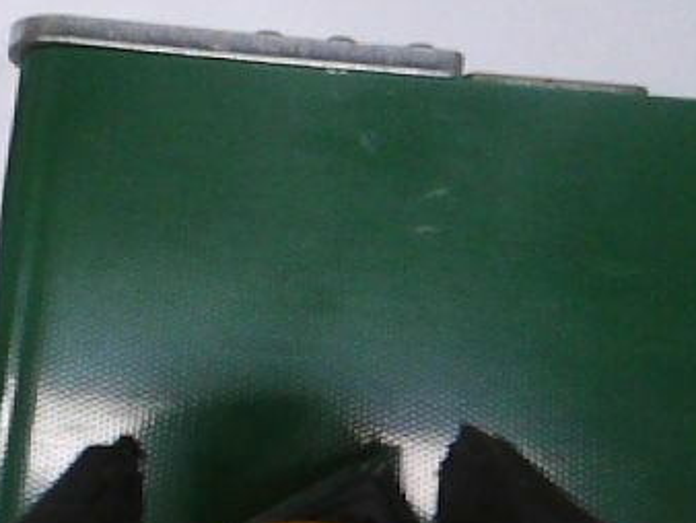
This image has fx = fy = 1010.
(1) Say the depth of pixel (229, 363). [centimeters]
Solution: 16.7 centimeters
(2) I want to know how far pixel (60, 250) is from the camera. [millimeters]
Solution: 168 millimeters
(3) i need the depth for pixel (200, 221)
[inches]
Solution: 6.7 inches
